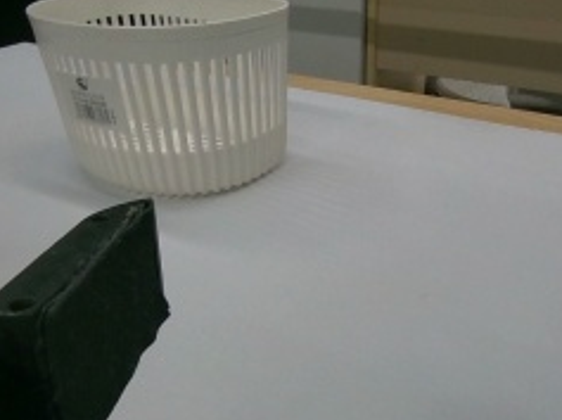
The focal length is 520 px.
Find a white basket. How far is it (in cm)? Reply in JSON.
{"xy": [162, 86], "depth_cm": 26.6}
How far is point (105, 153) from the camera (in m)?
0.296
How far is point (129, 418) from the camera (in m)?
0.174
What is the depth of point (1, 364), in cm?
6.2
